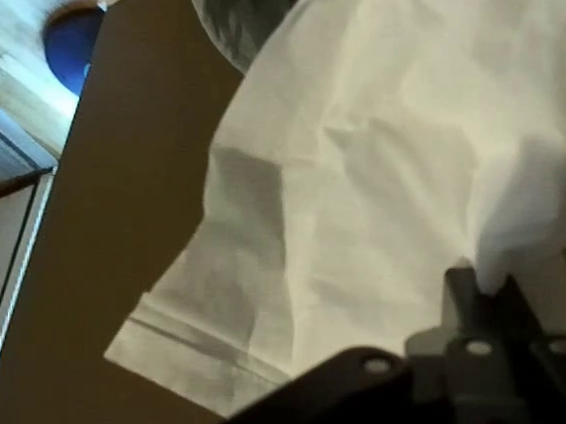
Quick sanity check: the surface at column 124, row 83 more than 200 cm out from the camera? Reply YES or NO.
NO
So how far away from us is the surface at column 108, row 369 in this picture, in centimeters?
103.3 cm or so.
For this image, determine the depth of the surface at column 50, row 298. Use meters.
About 1.204 m from the camera.
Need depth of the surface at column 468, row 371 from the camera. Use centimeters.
About 11.6 cm.
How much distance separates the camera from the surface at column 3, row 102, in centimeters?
I'd say 215.8 cm.
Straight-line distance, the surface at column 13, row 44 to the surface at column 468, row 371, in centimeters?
Around 203.8 cm.
